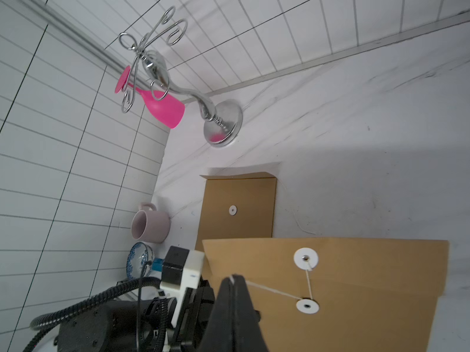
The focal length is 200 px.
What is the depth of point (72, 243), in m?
0.646
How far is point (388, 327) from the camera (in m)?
0.210
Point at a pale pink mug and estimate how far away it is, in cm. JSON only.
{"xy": [151, 221], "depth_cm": 63.9}
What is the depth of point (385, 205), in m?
0.357
